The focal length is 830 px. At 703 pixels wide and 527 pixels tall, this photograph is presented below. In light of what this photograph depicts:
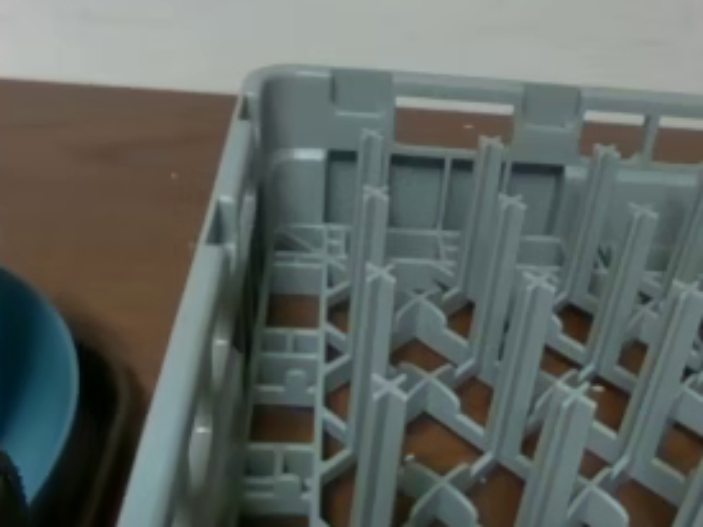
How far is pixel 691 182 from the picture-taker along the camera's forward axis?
41.3 cm

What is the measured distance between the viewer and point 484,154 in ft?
1.279

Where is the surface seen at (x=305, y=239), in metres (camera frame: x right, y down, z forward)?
(-0.022, -0.013, 0.424)

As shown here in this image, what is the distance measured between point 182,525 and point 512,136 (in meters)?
0.284

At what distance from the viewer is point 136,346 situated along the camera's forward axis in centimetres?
37.3

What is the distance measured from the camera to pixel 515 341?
29.7 centimetres

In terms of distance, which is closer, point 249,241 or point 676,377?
point 676,377

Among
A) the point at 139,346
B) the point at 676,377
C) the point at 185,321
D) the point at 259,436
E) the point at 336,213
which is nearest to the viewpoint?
the point at 185,321

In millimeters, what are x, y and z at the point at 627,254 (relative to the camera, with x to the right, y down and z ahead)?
(122, -4, 358)

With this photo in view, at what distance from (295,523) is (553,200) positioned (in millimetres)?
215

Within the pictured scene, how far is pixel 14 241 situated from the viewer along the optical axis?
1.420 feet

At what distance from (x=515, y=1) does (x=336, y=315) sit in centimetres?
30.4

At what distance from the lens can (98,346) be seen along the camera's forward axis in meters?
0.371

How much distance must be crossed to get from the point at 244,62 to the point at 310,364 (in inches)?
12.58

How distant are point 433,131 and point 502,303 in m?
0.119

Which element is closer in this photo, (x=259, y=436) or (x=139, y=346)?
(x=259, y=436)

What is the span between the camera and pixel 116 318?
387 millimetres

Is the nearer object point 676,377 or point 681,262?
point 676,377

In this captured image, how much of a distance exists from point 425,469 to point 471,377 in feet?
0.226

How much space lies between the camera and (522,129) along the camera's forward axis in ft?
1.321

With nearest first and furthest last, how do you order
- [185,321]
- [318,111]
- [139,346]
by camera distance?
[185,321] → [139,346] → [318,111]

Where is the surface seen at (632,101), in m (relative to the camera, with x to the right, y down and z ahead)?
(0.142, -0.082, 0.404)

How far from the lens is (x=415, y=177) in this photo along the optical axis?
42.1 cm
